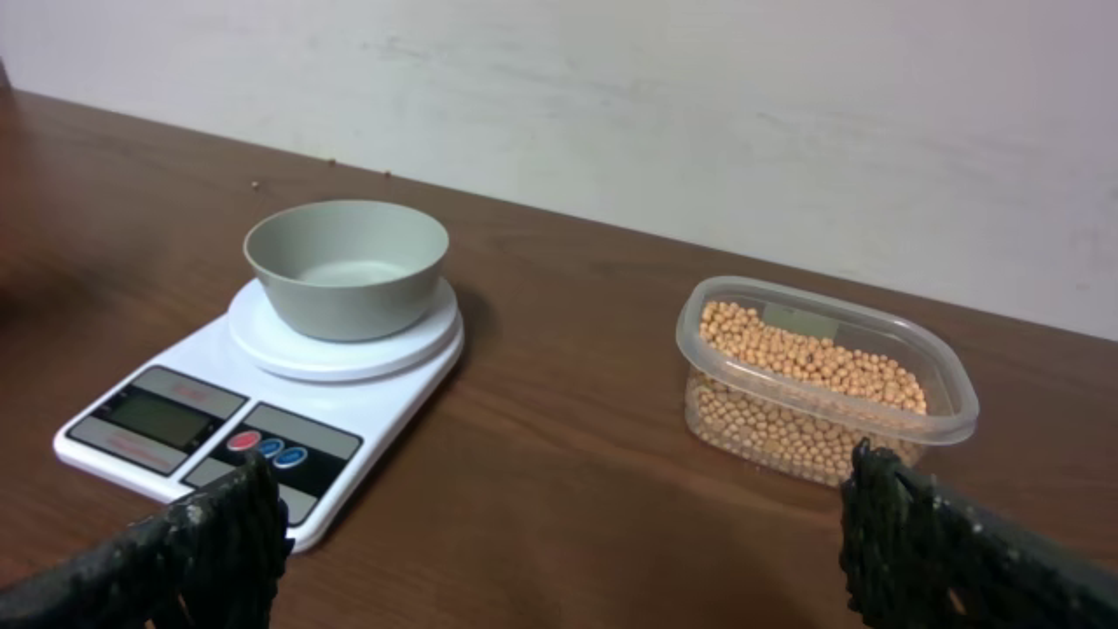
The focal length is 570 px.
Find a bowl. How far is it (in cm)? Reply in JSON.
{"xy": [343, 255], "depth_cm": 39.2}
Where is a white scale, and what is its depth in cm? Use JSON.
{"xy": [254, 387], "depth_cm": 31.3}
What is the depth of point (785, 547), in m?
0.282
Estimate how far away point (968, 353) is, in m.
0.488
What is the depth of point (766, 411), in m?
0.310
